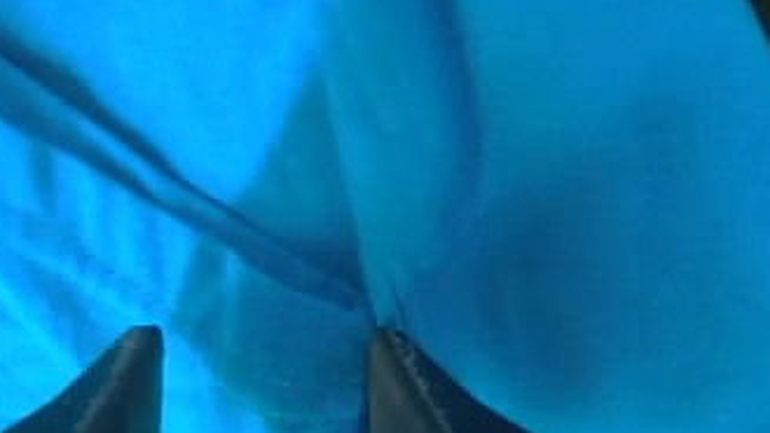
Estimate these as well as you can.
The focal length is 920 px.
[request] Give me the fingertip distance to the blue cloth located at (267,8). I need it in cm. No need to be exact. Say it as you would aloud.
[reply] Five centimetres
